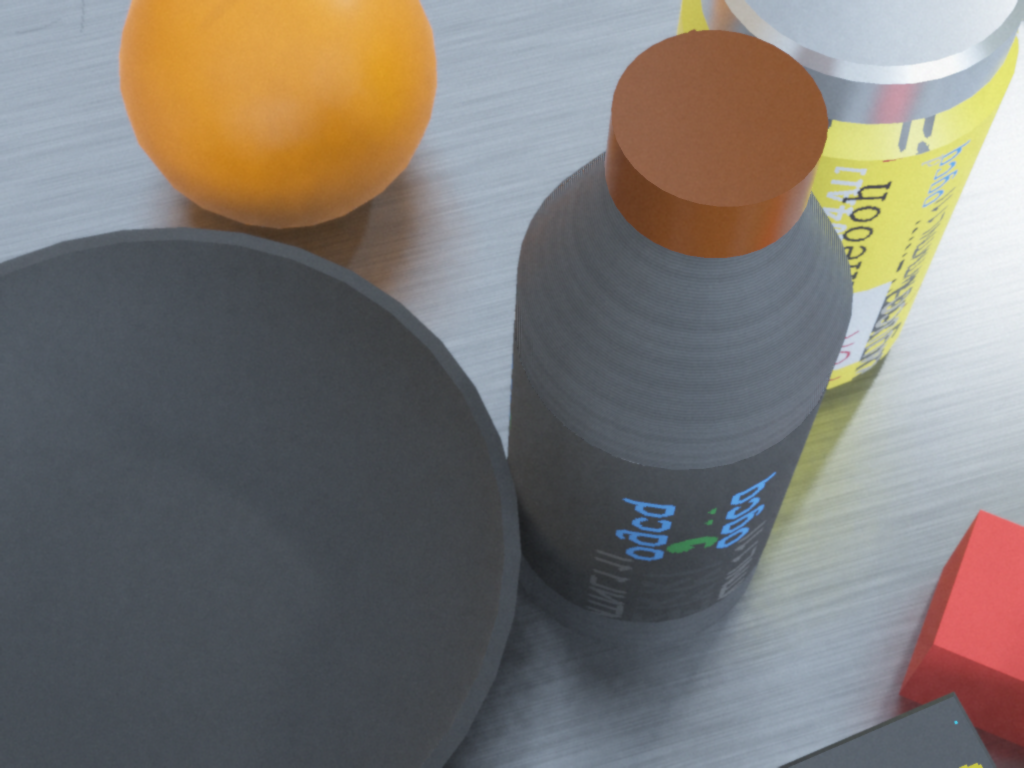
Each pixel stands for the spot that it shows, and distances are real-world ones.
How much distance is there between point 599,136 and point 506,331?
2.26 inches

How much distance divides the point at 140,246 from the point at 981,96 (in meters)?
0.165

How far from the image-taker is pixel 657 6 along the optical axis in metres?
0.434

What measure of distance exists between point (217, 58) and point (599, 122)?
0.339ft

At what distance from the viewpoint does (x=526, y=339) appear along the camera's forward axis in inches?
11.04

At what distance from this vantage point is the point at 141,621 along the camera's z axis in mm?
352

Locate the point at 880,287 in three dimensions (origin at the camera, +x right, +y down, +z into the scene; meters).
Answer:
(0.072, -0.019, 0.344)

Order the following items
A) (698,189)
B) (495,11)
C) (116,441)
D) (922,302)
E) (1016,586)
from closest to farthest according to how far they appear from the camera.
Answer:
(698,189) → (1016,586) → (116,441) → (922,302) → (495,11)

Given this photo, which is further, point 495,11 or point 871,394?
point 495,11

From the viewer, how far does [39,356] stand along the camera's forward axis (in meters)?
0.363

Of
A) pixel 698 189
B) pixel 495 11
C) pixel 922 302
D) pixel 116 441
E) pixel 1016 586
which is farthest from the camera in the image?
pixel 495 11

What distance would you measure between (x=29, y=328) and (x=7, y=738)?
8.2 centimetres

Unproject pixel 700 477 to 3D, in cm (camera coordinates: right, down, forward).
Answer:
(3.0, 1.5, 28.4)

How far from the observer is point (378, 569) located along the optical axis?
0.356 metres

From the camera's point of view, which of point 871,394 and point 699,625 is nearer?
point 699,625

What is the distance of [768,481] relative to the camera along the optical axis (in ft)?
0.980

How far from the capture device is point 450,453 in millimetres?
349

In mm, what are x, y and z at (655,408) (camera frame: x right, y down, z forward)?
(22, 4, 267)

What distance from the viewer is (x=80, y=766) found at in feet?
1.109

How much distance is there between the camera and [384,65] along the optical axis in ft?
1.179

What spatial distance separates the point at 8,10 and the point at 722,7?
0.682 feet

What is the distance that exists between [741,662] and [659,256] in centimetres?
12.9
